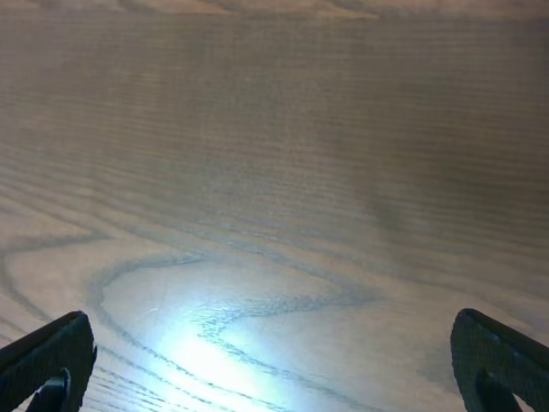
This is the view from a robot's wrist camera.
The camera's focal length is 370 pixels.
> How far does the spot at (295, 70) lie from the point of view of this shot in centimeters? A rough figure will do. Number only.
26
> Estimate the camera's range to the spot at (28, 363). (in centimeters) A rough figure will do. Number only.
7
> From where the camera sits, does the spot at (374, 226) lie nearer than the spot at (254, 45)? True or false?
True
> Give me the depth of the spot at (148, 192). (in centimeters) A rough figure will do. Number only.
27
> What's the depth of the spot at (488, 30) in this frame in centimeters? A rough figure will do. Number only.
23
